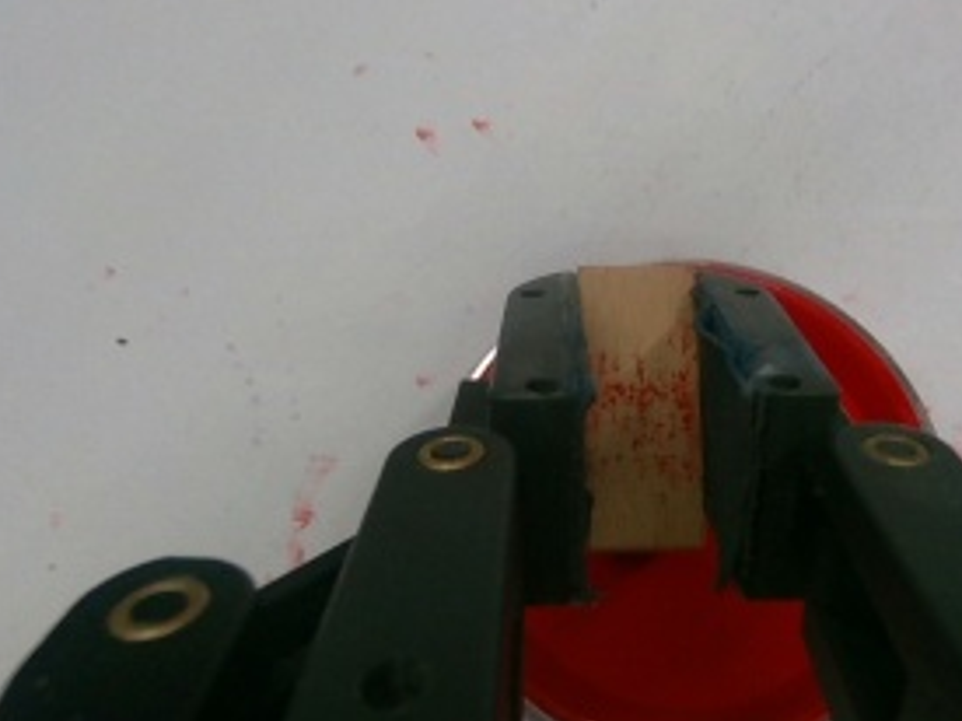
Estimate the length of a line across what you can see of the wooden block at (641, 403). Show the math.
Real size ≈ 3.9 cm
Edge pixels: (636, 269), (648, 548)
Apparent size = √((648 - 636)² + (548 - 269)²) = 279 px
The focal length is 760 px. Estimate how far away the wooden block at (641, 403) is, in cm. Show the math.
Distance = focal length · real size / apparent size = 760 · 3.9 / 279 = 10.6 cm
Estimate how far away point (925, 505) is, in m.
0.070
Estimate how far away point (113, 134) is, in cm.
16.6
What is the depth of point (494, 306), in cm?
14.5
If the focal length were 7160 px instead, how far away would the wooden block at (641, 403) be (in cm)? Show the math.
Distance = focal length · real size / apparent size = 7160 · 3.9 / 279 = 100.1 cm
